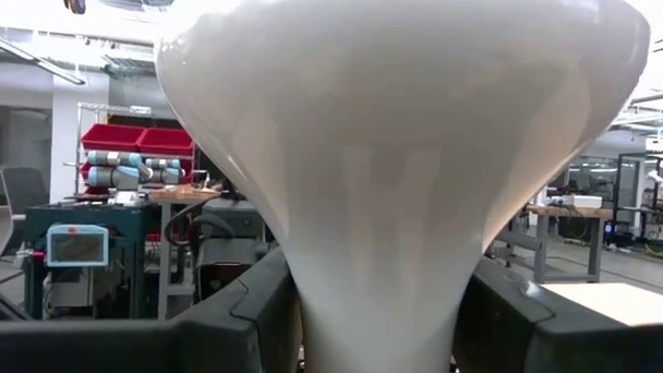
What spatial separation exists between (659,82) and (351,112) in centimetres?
580.5

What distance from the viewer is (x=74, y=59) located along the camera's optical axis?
3930 mm

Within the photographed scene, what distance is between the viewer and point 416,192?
0.206 ft

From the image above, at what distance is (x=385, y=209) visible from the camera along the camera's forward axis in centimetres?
6.5

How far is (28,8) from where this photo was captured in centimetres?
349.5

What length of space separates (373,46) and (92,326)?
4.9 cm

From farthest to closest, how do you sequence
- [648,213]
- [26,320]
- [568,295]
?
[648,213] → [568,295] → [26,320]

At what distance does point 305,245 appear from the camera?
7.3 centimetres

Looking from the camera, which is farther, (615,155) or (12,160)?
(615,155)

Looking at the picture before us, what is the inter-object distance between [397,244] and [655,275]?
15.441ft

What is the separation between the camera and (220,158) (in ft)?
0.239

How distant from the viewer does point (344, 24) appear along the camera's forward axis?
51mm

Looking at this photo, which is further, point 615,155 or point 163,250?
point 615,155

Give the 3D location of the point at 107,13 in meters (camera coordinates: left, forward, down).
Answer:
(2.332, 3.663, -1.799)

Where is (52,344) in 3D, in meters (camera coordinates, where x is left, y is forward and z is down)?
(0.028, 0.035, 0.016)

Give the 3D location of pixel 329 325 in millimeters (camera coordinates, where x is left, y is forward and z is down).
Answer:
(0, 77, 30)

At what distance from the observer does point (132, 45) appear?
12.910ft

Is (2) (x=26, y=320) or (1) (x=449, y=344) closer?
(1) (x=449, y=344)

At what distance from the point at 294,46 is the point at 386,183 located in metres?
0.027

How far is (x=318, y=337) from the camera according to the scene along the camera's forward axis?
0.263 ft

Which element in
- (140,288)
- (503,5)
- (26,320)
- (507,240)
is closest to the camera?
(503,5)

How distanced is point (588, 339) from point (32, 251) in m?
2.641

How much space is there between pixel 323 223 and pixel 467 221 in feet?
0.091
